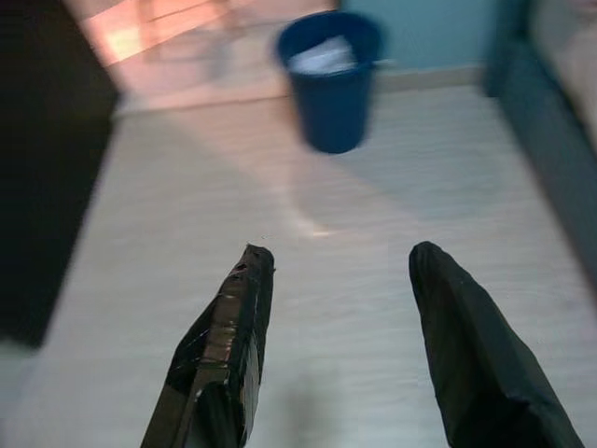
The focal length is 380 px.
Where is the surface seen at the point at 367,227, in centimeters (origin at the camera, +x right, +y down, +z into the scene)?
(16.7, 0.4, 94.8)

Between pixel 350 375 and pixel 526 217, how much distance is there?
22.26 inches

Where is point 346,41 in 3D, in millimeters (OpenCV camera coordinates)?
(128, -506, 1048)

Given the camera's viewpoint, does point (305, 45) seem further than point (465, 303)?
Yes

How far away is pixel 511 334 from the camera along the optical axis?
69 millimetres

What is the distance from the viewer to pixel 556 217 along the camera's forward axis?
89.8cm

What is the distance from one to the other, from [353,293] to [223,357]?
0.822m

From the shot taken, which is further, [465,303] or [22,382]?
[22,382]

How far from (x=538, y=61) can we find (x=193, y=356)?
109.3cm

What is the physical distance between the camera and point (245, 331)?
7.0 centimetres

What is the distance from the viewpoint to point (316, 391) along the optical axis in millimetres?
766

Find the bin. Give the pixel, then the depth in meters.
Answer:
(330, 78), 0.877 meters

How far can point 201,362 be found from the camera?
64 millimetres

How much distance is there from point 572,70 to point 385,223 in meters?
0.502

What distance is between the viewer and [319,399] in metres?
0.756

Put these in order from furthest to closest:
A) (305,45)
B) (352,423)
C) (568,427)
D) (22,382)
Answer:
(305,45)
(22,382)
(352,423)
(568,427)

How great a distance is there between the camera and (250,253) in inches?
3.92

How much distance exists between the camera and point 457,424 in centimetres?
7.2
